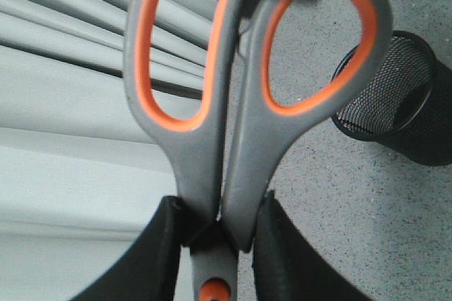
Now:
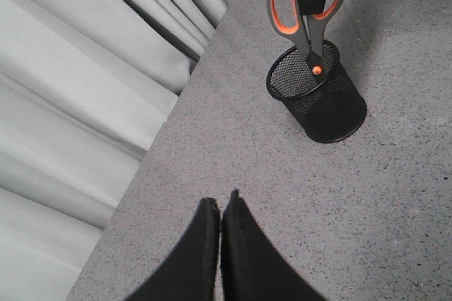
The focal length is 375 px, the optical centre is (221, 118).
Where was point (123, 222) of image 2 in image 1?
out of view
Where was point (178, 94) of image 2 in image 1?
hidden
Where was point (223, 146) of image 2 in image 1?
[297, 204]
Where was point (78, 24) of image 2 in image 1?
[70, 125]
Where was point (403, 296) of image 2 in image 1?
out of view
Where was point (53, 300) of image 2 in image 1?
out of view
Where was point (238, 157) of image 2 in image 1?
[324, 214]
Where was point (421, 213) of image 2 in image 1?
out of view
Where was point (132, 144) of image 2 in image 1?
hidden
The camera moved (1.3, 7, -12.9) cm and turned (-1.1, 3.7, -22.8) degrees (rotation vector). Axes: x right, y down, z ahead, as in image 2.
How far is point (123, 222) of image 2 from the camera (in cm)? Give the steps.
Match in image 1: out of view, so can't triangulate
Depth by eye ≈ 60.8 cm
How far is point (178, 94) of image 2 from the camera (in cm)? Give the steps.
Match in image 1: hidden, so can't triangulate
Depth by eye ≈ 80.3 cm
